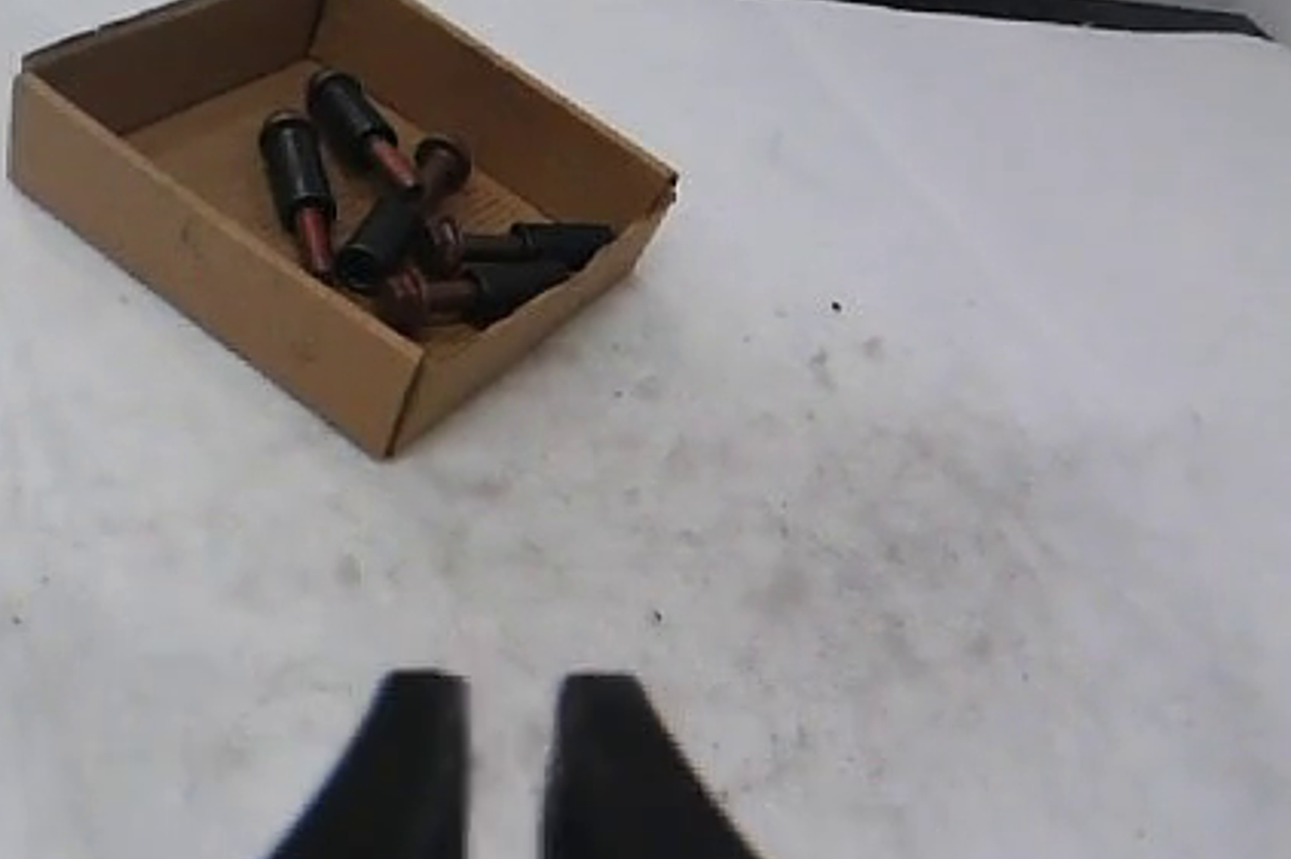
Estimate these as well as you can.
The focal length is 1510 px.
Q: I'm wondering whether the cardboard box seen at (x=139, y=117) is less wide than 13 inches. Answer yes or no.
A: yes
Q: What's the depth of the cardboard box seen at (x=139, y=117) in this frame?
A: 19.0 inches
